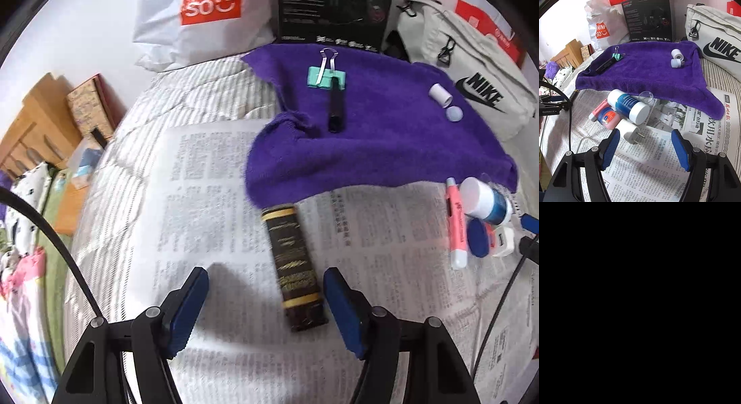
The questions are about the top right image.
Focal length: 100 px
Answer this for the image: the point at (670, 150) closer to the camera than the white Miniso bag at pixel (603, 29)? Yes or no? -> Yes
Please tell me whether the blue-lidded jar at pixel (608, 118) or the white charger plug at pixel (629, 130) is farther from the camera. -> The blue-lidded jar
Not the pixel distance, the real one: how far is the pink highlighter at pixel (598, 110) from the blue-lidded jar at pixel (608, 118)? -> 0.04 metres
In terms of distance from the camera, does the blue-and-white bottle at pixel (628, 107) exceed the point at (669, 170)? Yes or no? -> Yes
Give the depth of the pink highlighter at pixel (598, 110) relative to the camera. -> 0.19 metres
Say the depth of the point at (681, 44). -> 0.25 metres
